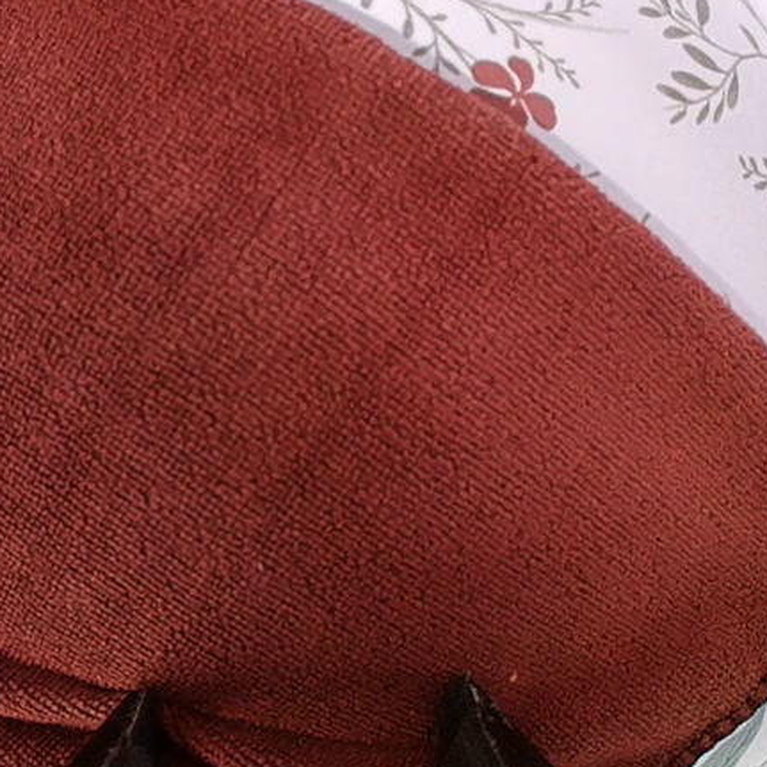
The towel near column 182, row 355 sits 0.062 m from the gripper's fingertips.
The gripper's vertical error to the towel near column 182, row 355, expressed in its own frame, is 0.058 m up.
